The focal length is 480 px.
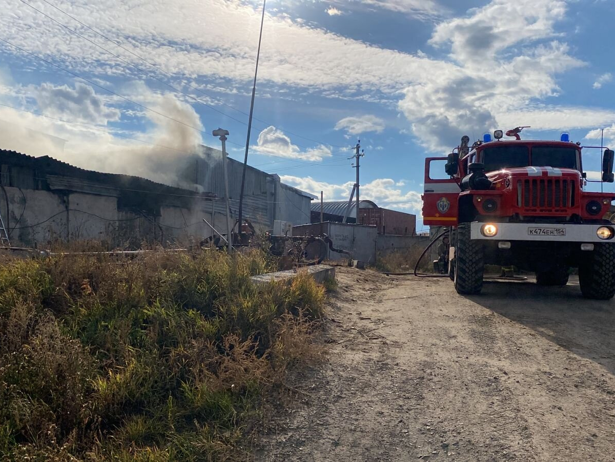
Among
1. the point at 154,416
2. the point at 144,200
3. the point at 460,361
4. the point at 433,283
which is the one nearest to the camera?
the point at 154,416

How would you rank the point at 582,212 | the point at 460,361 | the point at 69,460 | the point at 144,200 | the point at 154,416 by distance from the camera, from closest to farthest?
the point at 69,460
the point at 154,416
the point at 460,361
the point at 582,212
the point at 144,200

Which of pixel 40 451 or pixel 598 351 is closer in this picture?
pixel 40 451

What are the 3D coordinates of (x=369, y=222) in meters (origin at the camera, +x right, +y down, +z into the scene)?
(4.12, -0.57, 32.48)

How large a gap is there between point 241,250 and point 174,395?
502 centimetres

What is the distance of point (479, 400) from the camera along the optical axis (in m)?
3.99

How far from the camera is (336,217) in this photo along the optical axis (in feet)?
150

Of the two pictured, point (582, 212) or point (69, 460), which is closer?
point (69, 460)

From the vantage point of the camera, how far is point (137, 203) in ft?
63.6

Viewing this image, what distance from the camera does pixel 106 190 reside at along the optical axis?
698 inches

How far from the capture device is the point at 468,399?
401 centimetres

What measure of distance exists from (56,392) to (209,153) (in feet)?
83.4

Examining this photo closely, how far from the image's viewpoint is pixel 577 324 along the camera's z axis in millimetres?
6164

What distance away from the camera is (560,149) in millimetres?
8995

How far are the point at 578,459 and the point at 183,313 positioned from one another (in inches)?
144

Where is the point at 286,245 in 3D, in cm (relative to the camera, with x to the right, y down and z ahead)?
(-61, 41, 1387)

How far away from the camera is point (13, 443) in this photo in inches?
133

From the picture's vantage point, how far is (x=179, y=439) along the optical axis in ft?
11.4

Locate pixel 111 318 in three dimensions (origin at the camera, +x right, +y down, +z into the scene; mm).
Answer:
(-2084, 925, 5039)

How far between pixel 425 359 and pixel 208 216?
65.3 ft

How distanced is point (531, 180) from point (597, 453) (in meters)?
5.12

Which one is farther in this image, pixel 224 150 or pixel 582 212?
pixel 224 150

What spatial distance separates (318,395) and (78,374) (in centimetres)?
200
